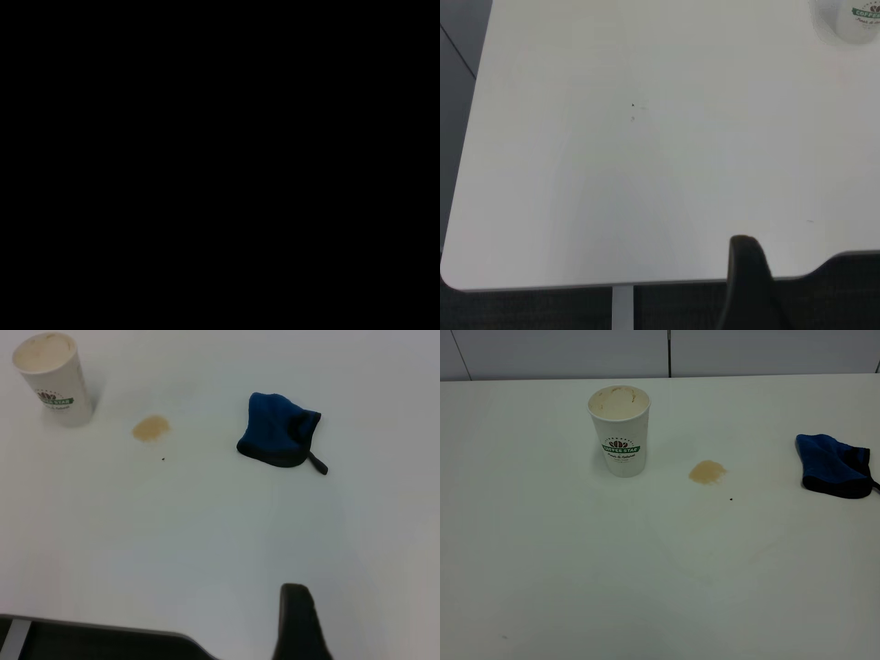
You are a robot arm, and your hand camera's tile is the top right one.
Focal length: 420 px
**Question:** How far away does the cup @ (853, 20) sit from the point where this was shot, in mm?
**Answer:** about 572 millimeters

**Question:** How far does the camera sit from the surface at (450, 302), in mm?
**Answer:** about 1285 millimeters

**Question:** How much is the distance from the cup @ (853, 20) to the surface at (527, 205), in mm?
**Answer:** about 488 millimeters

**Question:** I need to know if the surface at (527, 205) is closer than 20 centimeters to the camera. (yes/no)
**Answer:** no

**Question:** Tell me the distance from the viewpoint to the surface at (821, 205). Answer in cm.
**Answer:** about 49.9 centimeters

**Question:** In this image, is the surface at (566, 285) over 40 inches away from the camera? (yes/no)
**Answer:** no

